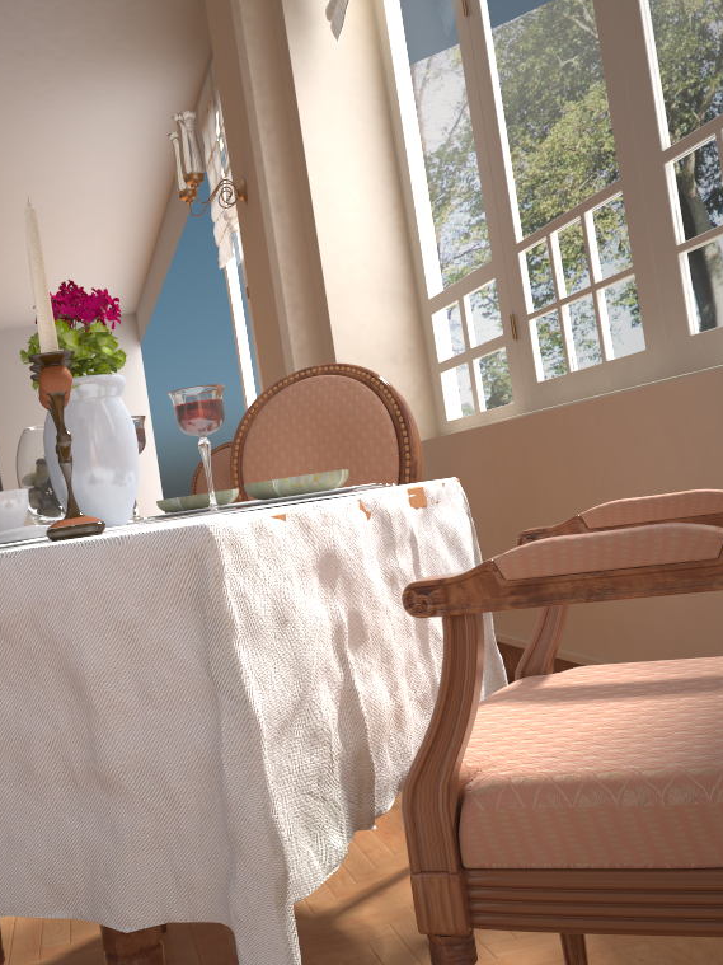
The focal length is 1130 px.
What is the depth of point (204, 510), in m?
1.58
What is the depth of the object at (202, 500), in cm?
158.4
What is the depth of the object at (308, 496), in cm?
124.6
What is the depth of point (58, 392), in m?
1.10
